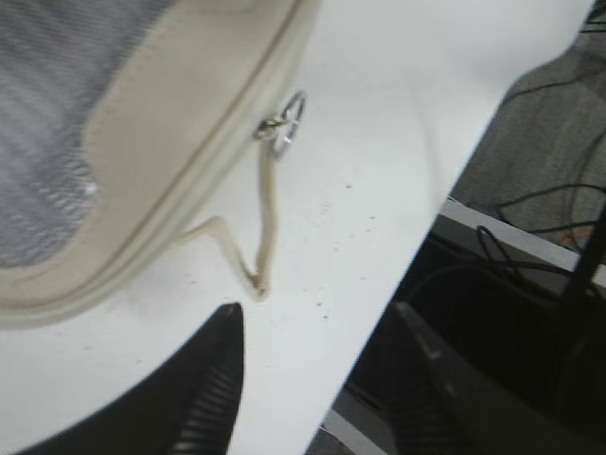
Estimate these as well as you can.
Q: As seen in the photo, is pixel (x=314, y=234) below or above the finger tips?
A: above
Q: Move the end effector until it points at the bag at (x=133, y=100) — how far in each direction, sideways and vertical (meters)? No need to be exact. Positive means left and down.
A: (+0.05, -0.05)
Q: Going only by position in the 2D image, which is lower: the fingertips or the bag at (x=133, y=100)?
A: the fingertips
